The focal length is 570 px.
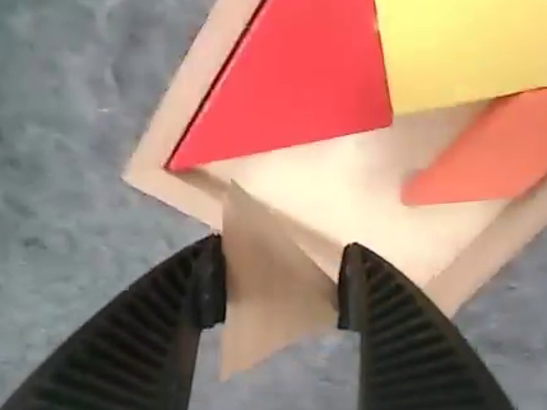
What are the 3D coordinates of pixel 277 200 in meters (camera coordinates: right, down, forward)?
(0.001, -0.001, 0.186)

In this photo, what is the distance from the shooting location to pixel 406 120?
0.170 metres

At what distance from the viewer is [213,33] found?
15.3cm

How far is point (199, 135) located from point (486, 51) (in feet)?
0.273

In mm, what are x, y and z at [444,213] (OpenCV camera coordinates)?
(56, 3, 187)

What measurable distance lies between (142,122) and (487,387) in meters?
0.126

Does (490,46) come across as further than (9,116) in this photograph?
No

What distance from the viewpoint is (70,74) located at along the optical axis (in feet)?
0.557

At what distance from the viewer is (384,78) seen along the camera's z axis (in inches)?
6.22

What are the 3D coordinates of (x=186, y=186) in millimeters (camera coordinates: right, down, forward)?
(-27, -6, 178)

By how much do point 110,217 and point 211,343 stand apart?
0.215 ft

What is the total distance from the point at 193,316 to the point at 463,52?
0.101 metres

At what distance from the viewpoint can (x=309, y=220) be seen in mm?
190

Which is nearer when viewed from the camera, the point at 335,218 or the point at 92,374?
the point at 92,374

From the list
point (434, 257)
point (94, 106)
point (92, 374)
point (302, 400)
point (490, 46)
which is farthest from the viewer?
point (302, 400)

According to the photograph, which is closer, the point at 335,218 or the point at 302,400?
the point at 335,218

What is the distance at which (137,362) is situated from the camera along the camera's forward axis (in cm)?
9.3

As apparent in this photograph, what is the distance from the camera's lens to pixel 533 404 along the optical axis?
0.773 feet

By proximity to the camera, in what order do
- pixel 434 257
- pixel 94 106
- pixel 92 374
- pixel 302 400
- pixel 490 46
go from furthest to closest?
pixel 302 400
pixel 434 257
pixel 94 106
pixel 490 46
pixel 92 374

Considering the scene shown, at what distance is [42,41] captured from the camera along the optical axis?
0.541 ft

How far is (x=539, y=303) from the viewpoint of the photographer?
0.682 ft

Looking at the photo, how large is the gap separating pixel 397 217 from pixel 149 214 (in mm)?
82

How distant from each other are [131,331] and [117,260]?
0.111 meters
